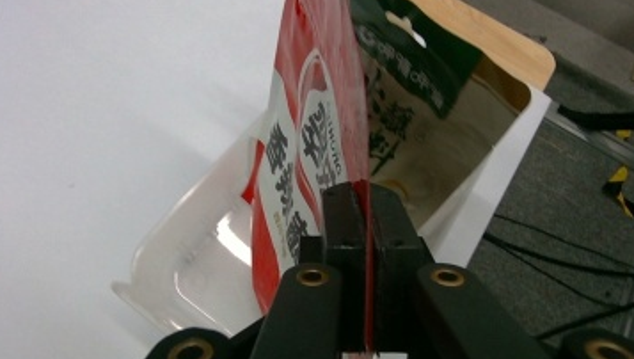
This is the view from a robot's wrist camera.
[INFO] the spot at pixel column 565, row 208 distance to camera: 42.0 inches
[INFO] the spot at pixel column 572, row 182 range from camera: 43.7 inches
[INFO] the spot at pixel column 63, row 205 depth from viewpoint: 11.4 inches
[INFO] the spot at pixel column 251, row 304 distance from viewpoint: 10.7 inches
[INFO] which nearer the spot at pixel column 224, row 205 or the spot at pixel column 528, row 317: The spot at pixel column 224, row 205
